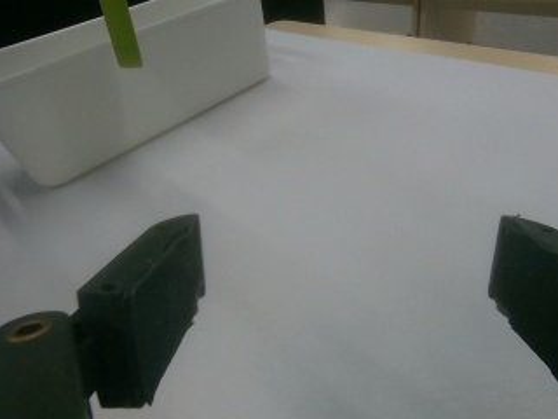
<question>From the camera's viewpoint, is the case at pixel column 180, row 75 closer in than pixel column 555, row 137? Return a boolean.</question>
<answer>False</answer>
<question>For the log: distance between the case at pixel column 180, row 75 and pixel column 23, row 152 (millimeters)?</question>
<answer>144 millimeters.</answer>
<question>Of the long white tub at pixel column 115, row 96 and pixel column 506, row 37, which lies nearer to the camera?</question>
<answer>The long white tub at pixel column 115, row 96.</answer>
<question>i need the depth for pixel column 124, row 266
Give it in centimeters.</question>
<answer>7.4 centimeters.</answer>
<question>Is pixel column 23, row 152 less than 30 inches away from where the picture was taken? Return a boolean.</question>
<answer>True</answer>
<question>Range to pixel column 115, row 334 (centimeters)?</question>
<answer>6.7 centimeters.</answer>
